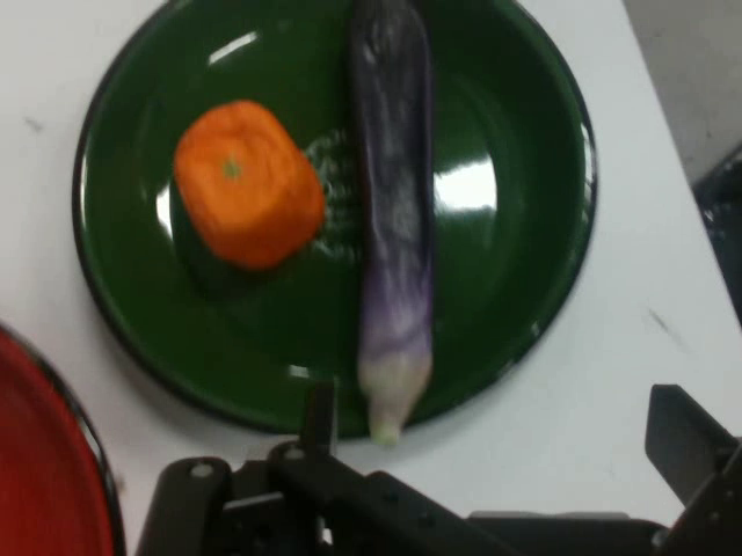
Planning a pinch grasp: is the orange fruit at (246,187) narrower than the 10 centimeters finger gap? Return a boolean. true
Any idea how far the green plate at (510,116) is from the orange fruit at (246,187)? 13.0 centimeters
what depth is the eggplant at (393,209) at 28.7 centimeters
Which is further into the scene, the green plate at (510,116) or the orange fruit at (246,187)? the green plate
